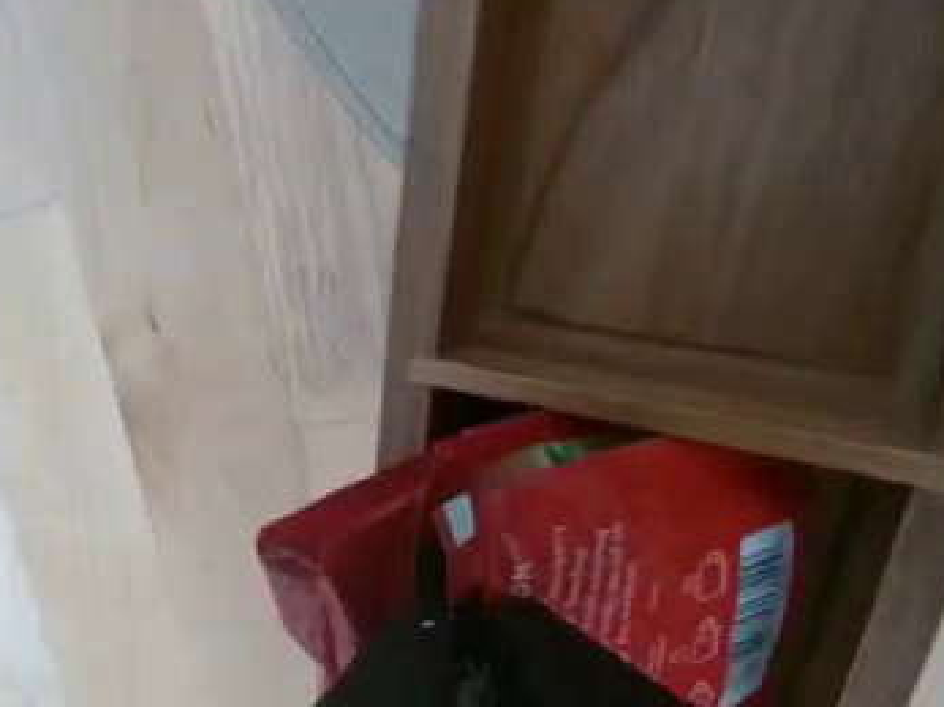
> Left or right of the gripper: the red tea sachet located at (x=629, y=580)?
Right.
